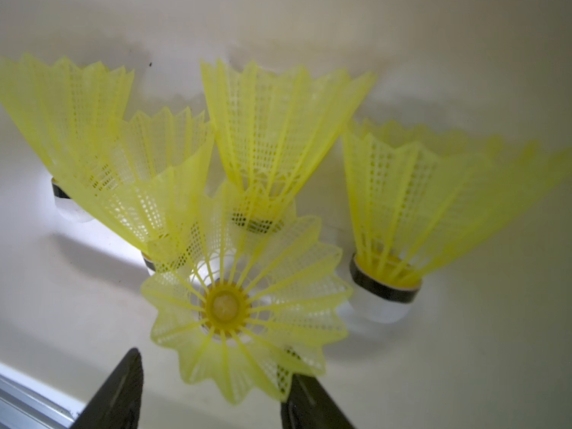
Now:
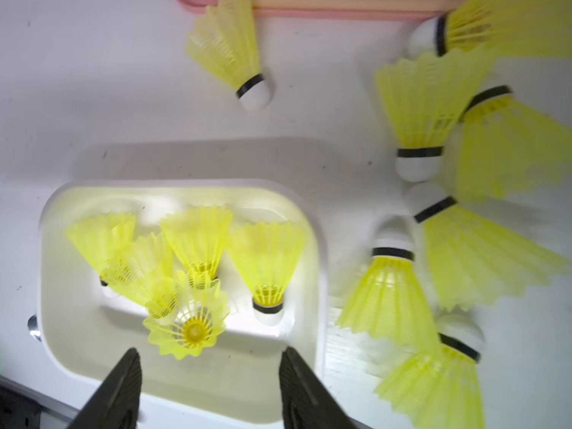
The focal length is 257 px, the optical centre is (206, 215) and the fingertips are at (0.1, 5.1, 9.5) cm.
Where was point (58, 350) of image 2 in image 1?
out of view
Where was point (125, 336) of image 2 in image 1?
[95, 290]
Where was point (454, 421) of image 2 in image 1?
out of view
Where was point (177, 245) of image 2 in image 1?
[224, 132]
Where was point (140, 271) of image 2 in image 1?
[134, 178]
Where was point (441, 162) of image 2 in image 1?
out of view
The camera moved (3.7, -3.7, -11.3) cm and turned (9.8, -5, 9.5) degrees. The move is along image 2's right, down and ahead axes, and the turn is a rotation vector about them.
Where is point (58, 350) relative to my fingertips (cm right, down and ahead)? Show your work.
Same point in image 1: out of view, so can't triangulate
Depth ≈ 23.7 cm
Right of the camera ≈ -13.7 cm
Down from the camera ≈ 11.6 cm
Offset = (right, down, depth) − fingertips = (-13.7, 11.6, 23.7) − (0.1, 5.1, 9.5) = (-13.8, 6.5, 14.2) cm
Would closing now pinch that exact spot? no
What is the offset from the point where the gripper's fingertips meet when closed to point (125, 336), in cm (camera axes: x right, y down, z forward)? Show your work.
Same point in image 1: (95, 290)
Lens distortion: small, but non-square pixels can throw off triangulation
Depth ≈ 26.8 cm
Right of the camera ≈ -8.4 cm
Down from the camera ≈ 11.8 cm
Offset = (right, down, depth) − fingertips = (-8.4, 11.8, 26.8) − (0.1, 5.1, 9.5) = (-8.5, 6.7, 17.3) cm
Would closing now pinch that exact spot? no
